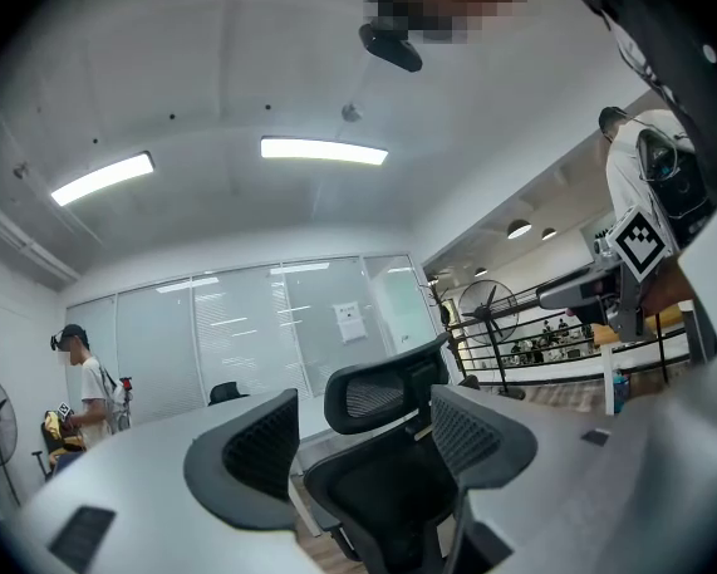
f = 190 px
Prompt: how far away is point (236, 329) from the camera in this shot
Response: Point (236, 329) sits about 1.765 meters away.

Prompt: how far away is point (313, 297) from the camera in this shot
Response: Point (313, 297) sits about 2.185 meters away.

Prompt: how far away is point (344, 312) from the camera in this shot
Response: Point (344, 312) sits about 2.263 meters away.

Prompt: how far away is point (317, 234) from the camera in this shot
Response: Point (317, 234) sits about 2.479 meters away.

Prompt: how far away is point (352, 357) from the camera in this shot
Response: Point (352, 357) sits about 2.106 meters away.

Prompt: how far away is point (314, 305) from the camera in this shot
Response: Point (314, 305) sits about 2.157 meters away.

